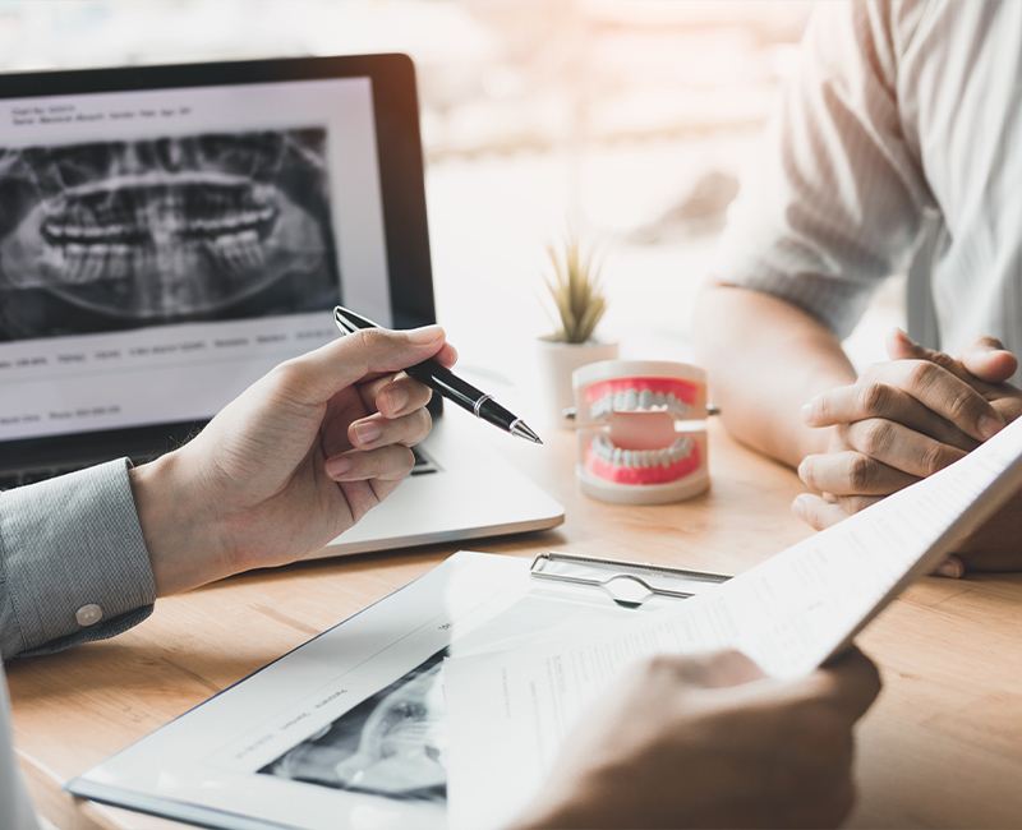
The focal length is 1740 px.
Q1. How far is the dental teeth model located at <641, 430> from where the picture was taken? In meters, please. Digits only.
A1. 1.105

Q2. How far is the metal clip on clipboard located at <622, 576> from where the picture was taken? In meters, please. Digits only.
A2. 0.942

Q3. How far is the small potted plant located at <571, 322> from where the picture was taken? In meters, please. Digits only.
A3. 1.259

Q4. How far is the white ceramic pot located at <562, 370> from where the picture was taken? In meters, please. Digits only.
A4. 1.248

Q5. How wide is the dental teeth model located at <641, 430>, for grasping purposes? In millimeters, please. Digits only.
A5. 82

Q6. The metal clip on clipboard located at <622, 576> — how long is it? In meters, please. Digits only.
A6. 0.106

